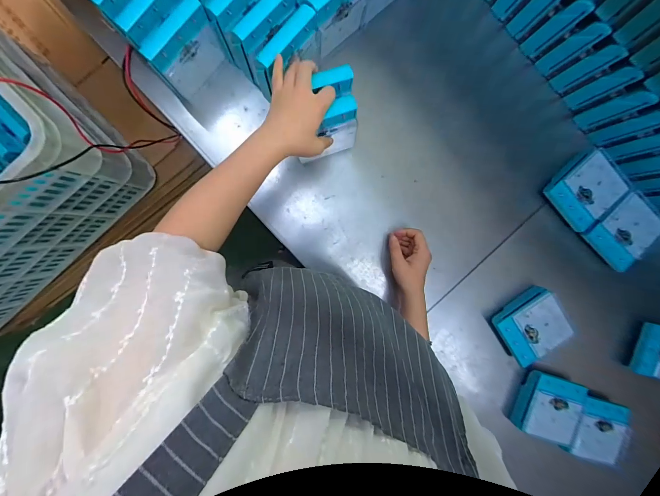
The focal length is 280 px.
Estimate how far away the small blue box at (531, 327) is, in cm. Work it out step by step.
Opposite edges: (504, 344), (560, 305)
Physical size ≈ 12.4 cm
Apparent size = √((560 - 504)² + (344 - 305)²) = 68 px
Distance = focal length × physical size / apparent size = 280 × 12.4 / 68 = 51.1 cm
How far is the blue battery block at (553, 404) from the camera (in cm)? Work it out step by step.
Opposite edges: (516, 395), (579, 419)
Physical size ≈ 12.6 cm
Apparent size = √((579 - 516)² + (419 - 395)²) = 67 px
Distance = focal length × physical size / apparent size = 280 × 12.6 / 67 = 52.7 cm
